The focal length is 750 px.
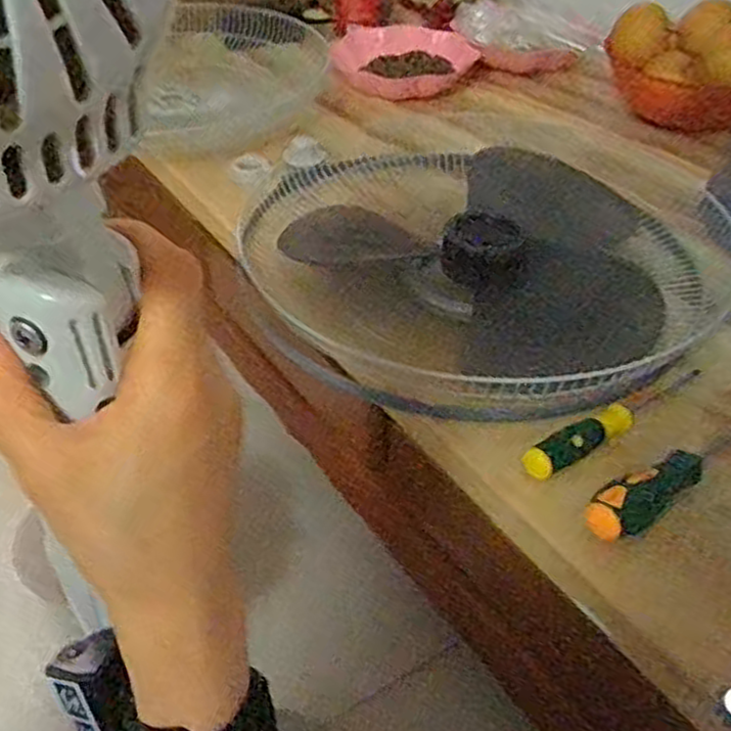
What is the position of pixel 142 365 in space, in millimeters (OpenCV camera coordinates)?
(-69, 0, 229)

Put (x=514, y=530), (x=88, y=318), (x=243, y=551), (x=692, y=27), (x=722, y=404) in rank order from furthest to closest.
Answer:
(x=243, y=551)
(x=692, y=27)
(x=722, y=404)
(x=514, y=530)
(x=88, y=318)

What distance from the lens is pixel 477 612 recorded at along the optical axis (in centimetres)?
86.1

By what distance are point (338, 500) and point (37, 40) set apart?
95.7 cm

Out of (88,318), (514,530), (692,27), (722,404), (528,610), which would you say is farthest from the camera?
(692,27)

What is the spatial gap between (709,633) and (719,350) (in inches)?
11.53

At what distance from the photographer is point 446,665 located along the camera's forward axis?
0.877 m

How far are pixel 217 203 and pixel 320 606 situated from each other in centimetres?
55.9

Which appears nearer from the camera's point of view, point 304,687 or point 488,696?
point 488,696

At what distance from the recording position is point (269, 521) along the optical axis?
1102 mm

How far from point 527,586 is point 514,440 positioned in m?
0.284

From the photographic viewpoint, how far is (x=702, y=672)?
0.439 m

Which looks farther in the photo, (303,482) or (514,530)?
(303,482)

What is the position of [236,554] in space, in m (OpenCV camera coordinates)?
(-0.195, 0.286, 1.109)

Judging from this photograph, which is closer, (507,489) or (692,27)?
(507,489)

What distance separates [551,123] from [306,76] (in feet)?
1.132

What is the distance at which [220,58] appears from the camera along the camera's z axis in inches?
47.28

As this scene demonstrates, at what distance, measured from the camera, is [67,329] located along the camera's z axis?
21.7 cm

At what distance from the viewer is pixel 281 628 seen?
41.25 inches

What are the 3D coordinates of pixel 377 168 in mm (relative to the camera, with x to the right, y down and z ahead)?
(13, -226, 885)

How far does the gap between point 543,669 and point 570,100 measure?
29.93 inches

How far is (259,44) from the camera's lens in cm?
121.2

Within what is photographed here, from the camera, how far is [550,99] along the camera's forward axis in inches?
43.17
